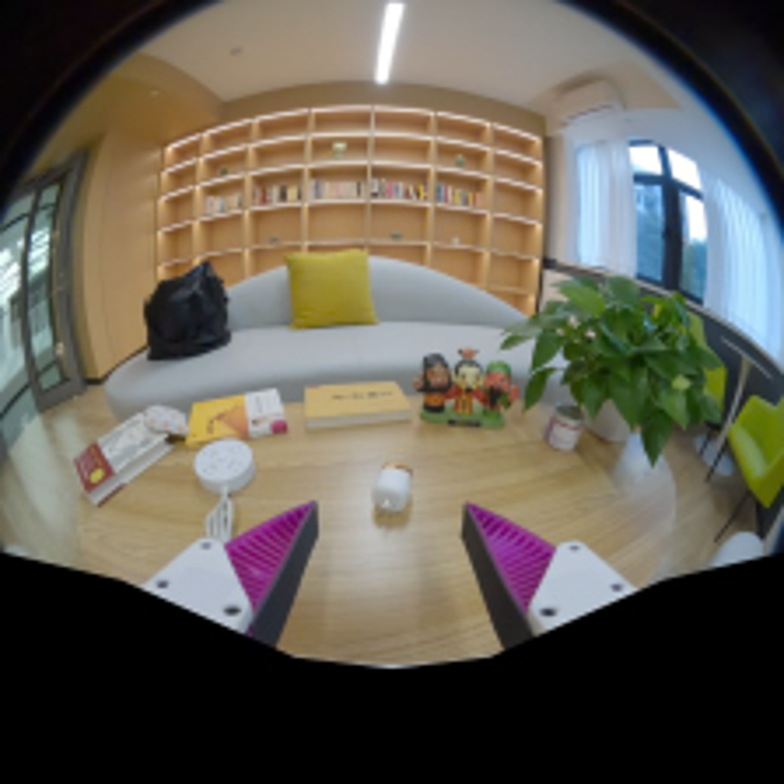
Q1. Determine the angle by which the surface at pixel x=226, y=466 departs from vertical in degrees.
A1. 88

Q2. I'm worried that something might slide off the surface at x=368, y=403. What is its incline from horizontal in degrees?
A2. 1

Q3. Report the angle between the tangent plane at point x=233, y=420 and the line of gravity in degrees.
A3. 89

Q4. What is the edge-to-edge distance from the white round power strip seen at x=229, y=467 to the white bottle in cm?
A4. 17.7

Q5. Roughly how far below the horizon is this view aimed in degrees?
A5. 28

